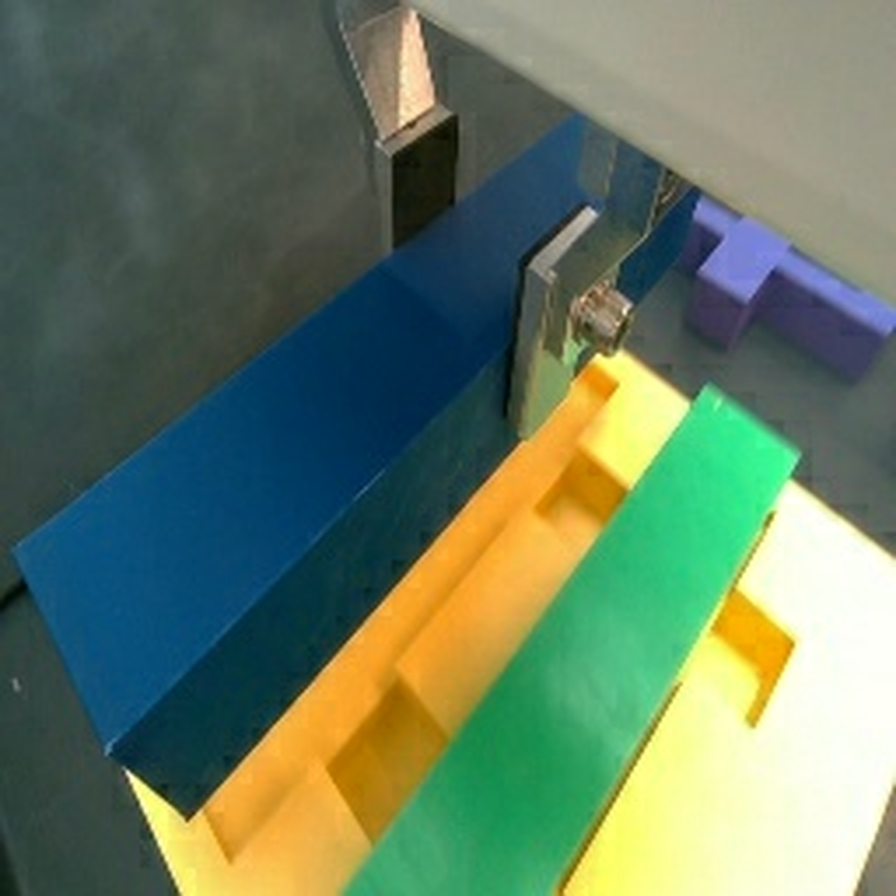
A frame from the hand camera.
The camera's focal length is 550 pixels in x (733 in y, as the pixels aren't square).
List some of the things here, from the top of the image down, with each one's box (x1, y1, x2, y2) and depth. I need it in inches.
purple plastic block: [676, 196, 738, 276]; 13.2 in
purple plastic block: [686, 217, 788, 346]; 12.2 in
purple plastic block: [760, 252, 896, 378]; 12.1 in
yellow plastic tray: [133, 354, 896, 896]; 6.7 in
green rectangular block: [346, 388, 798, 896]; 5.6 in

